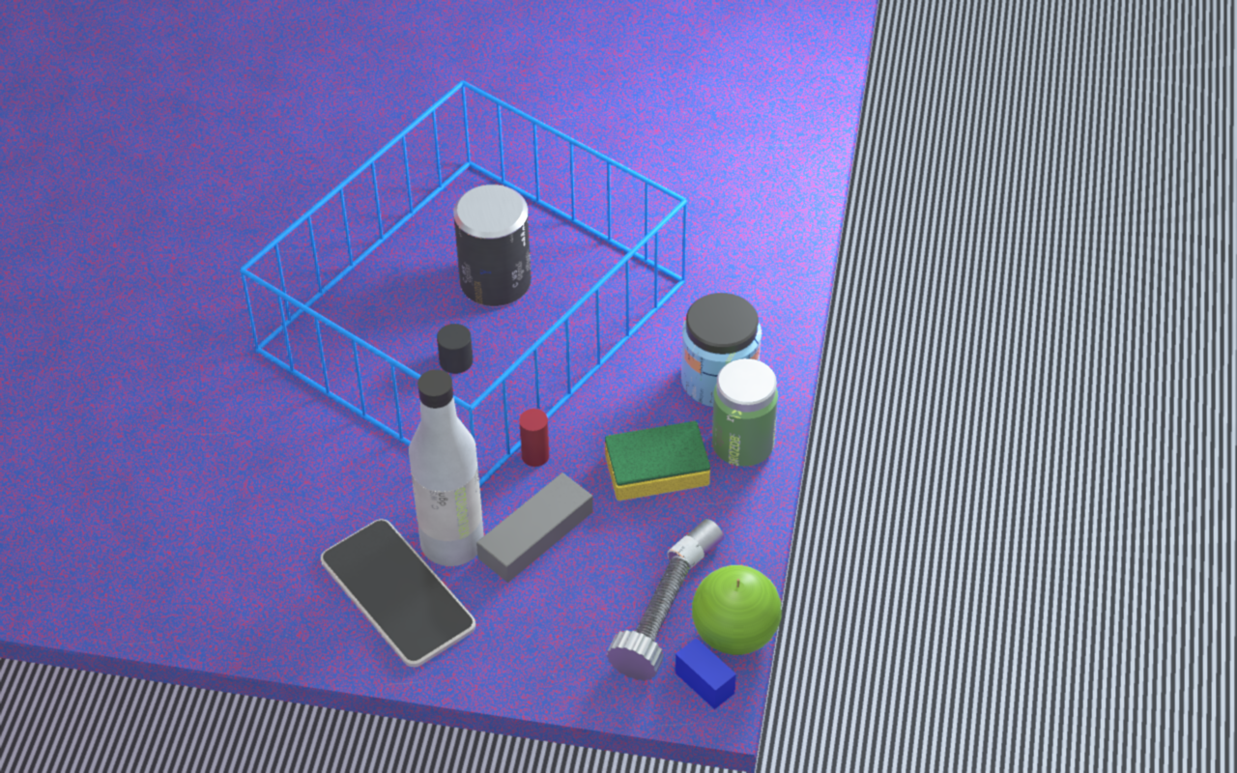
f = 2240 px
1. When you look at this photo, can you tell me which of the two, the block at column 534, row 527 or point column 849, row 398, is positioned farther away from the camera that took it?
Comparing the block at column 534, row 527 with point column 849, row 398, the object at greater depth is point column 849, row 398.
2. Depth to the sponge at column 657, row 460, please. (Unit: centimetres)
The image puts the sponge at column 657, row 460 at a depth of 213 cm.
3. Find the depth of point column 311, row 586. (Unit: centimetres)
From the viewpoint of this photo, point column 311, row 586 is 208 cm away.
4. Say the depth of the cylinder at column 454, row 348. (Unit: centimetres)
The range from the camera to the cylinder at column 454, row 348 is 221 cm.
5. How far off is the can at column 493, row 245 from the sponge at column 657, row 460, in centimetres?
The actual distance between the sponge at column 657, row 460 and the can at column 493, row 245 is close to 28 cm.
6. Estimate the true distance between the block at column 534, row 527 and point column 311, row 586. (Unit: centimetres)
Measured in 3D, the distance from the block at column 534, row 527 to point column 311, row 586 is 21 cm.
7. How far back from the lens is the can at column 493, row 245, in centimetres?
The scene depth at the can at column 493, row 245 is 223 cm.
